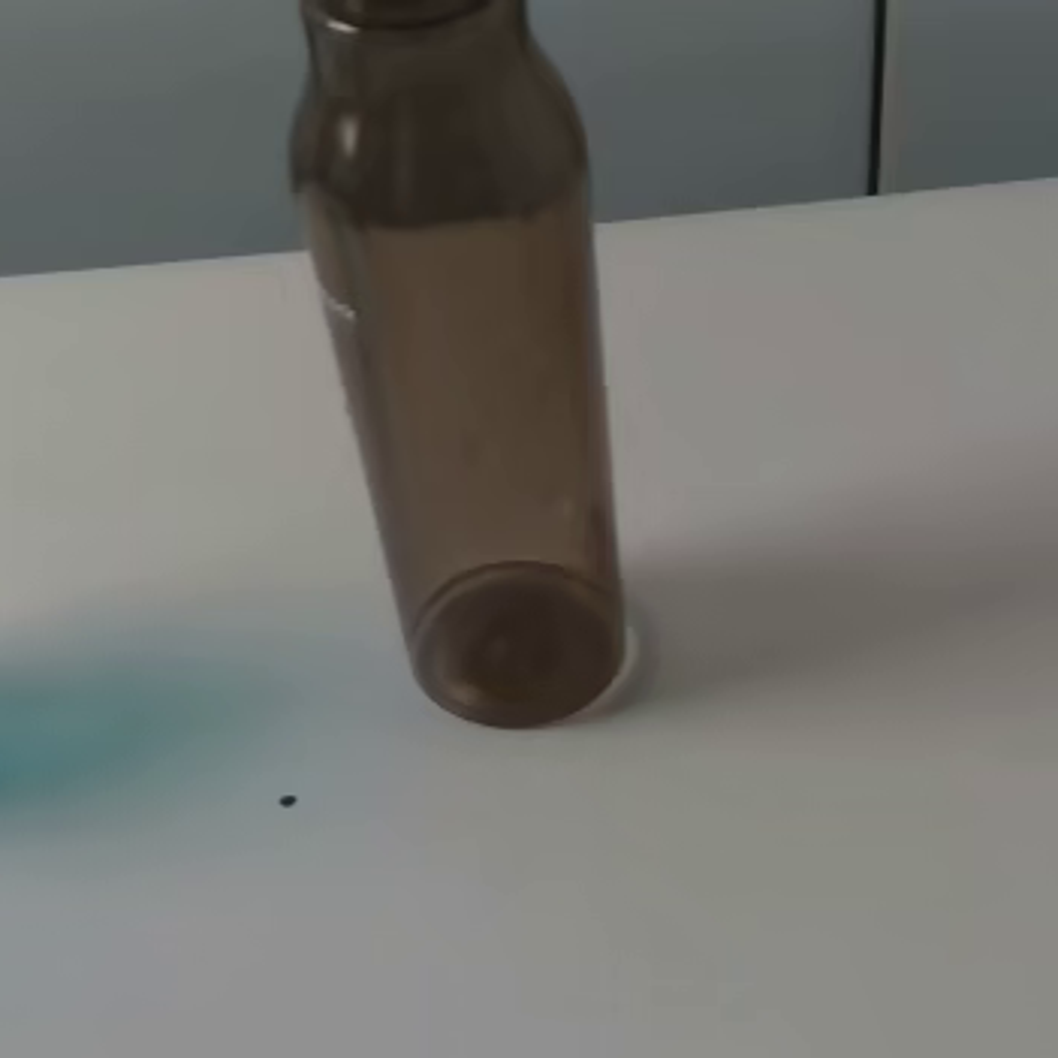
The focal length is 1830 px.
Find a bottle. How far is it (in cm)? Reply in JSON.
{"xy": [438, 167], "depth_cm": 38.8}
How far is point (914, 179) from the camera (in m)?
0.805
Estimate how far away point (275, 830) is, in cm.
48.8
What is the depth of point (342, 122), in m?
0.386
